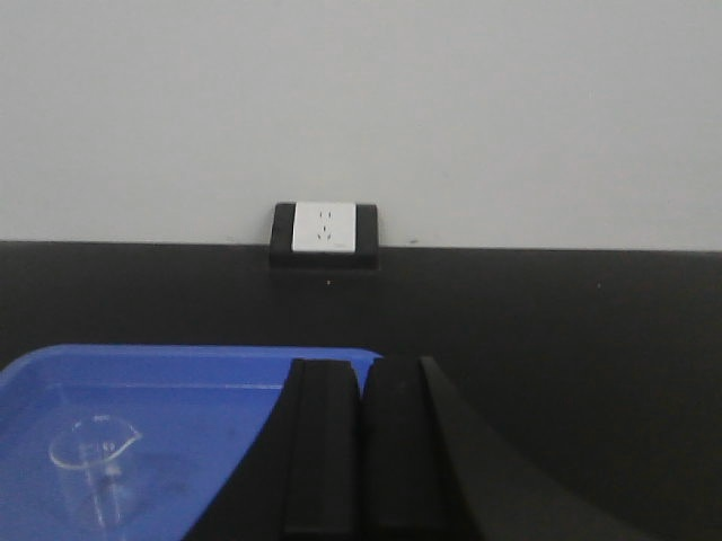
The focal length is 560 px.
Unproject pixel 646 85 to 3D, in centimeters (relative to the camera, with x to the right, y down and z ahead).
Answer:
(37.9, -22.3, 74.7)

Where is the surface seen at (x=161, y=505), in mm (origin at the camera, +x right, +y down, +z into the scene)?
(-136, 174, 391)

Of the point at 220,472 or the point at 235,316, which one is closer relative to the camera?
the point at 220,472

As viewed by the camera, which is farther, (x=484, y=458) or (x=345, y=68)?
(x=345, y=68)

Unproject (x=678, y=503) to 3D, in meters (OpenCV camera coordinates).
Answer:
(0.227, 0.178, 0.404)

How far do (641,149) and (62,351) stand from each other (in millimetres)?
745

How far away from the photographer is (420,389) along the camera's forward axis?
10.5 centimetres

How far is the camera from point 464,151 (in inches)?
30.80

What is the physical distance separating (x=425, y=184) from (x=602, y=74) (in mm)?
269

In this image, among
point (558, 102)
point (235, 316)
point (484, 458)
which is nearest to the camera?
point (484, 458)

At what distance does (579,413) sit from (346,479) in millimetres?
468

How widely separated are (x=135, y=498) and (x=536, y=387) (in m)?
0.348

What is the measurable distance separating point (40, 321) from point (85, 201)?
0.255 meters

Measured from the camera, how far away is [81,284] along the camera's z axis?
2.274 ft

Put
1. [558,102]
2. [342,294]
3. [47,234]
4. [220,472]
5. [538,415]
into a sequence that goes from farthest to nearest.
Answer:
[47,234]
[558,102]
[342,294]
[538,415]
[220,472]

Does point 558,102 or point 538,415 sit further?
point 558,102

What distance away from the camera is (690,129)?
0.769 m

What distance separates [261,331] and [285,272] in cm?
15.0

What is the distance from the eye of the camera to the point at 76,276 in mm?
713

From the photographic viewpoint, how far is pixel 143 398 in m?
0.492

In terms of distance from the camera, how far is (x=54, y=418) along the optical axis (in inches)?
18.40

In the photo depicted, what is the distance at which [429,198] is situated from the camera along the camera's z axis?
2.654 feet

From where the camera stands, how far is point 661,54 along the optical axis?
733mm
